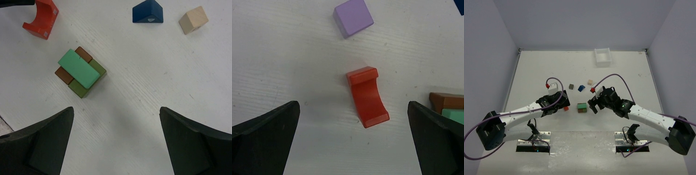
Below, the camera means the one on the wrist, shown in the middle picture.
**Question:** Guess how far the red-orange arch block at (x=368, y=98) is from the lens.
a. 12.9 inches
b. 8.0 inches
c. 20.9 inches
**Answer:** b

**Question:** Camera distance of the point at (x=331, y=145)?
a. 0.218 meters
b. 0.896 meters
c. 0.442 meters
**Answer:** a

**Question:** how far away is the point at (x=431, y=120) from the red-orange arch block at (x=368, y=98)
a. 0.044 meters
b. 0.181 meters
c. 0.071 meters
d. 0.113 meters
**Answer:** d

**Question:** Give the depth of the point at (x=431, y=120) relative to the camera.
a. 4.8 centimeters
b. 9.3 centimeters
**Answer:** b

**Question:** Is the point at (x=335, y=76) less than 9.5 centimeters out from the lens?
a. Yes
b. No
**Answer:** b

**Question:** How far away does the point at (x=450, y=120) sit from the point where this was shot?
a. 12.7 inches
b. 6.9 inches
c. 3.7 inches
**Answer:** c

